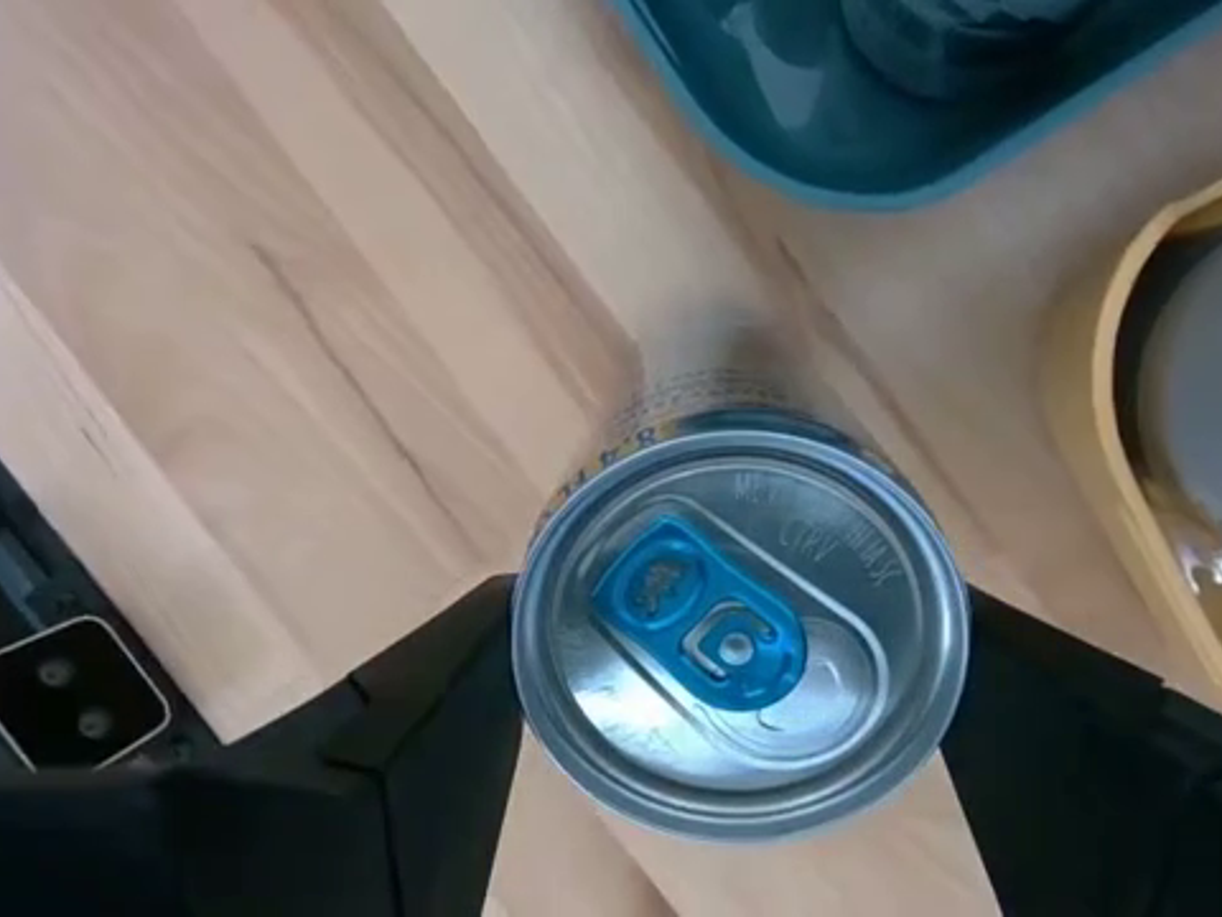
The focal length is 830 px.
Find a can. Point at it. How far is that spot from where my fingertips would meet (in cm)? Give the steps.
Where the fingertips would meet: at (730, 603), depth ≈ 10.9 cm
Can: at (742, 589), depth ≈ 8.9 cm
Ahead = object depth − fingertip depth = 8.9 − 10.9 = -2.0 cm
Right of the fingertips ≈ -0.1 cm
Down from the fingertips ≈ -0.5 cm
Distance = √(ahead² + right² + down²) = √((-2.0)² + (-0.1)² + (-0.5)²) = 2.1 cm
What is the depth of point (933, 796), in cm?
23.4
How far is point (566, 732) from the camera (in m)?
0.094
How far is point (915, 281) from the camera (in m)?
0.212
